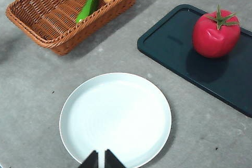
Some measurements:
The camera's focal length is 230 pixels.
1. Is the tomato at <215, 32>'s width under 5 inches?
Yep.
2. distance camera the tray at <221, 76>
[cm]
It's about 41.0 centimeters away.
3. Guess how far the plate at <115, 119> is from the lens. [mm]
402 millimeters, roughly.
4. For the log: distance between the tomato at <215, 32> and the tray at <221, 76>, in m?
Looks like 0.077 meters.
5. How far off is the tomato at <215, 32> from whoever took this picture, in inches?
It's about 15.2 inches away.
